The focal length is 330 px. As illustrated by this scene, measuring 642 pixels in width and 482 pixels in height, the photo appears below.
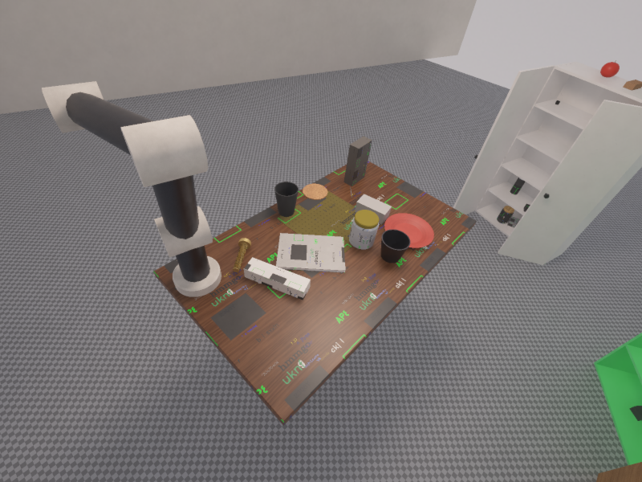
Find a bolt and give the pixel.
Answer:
(241,252)

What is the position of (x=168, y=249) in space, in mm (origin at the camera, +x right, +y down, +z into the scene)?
(-347, 19, 752)

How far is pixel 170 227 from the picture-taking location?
2.351 feet

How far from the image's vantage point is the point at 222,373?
5.102 feet

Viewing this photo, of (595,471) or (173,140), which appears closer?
(173,140)

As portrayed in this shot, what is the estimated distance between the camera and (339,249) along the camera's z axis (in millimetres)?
1047

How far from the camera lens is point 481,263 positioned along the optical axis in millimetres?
2185

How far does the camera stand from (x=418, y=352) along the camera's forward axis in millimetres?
1709

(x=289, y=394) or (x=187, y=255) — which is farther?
(x=187, y=255)

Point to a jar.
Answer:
(363, 229)

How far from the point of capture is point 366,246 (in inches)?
41.45

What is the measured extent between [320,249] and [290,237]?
106mm

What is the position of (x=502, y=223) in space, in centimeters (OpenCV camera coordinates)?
(135.4, -12.9, 245.9)

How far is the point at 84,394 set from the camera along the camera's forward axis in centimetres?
144.3

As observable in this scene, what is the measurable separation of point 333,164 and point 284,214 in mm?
1821

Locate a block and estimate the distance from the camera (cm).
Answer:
[374, 206], 115.0 cm

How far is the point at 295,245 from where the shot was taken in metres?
1.04

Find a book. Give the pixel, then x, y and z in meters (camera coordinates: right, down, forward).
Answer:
(310, 253), at (-0.031, 0.039, 1.025)

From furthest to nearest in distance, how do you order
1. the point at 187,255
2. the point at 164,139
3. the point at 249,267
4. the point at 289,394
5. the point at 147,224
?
the point at 147,224, the point at 249,267, the point at 187,255, the point at 289,394, the point at 164,139

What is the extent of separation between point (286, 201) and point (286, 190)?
7.1 centimetres

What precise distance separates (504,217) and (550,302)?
2.254ft
